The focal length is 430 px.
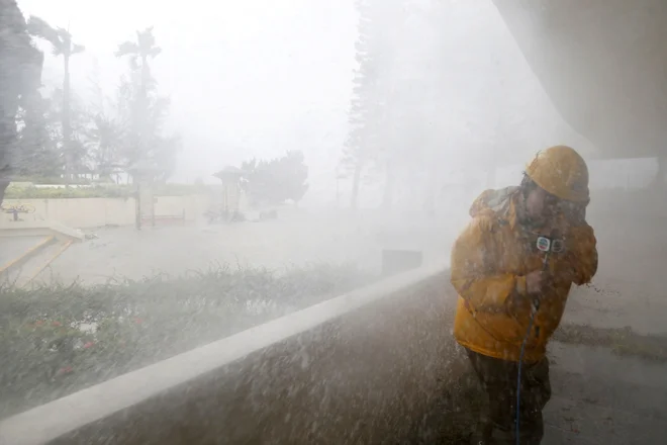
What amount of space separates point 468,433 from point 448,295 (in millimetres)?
1223

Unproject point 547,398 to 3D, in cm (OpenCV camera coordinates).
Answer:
(96, 79, 194)

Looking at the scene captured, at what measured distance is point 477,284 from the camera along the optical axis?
169 cm

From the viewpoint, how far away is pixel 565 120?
12.0 meters

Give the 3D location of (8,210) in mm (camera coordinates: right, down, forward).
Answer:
(-3414, -122, 4559)

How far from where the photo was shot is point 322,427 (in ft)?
6.62

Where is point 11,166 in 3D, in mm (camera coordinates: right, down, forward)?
(-2104, -367, 2836)

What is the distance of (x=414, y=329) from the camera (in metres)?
2.97

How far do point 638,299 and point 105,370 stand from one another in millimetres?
5967

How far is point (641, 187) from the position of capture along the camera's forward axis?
19.3m

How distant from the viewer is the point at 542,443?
2568 mm

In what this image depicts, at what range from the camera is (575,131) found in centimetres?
1420

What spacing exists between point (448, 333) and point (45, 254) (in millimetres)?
4895

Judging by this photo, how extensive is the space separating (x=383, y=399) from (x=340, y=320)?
0.57 metres

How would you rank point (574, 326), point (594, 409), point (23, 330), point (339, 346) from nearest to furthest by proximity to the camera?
point (339, 346) < point (594, 409) < point (23, 330) < point (574, 326)

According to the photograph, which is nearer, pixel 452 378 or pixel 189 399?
pixel 189 399

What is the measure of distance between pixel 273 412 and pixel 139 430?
1.96ft

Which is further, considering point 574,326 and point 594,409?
point 574,326

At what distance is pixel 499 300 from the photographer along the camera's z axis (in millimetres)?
1636

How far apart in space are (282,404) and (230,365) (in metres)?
0.33

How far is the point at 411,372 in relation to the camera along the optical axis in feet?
9.10

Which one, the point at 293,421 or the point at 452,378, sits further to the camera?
the point at 452,378

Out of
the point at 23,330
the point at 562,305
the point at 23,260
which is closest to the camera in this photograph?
the point at 562,305
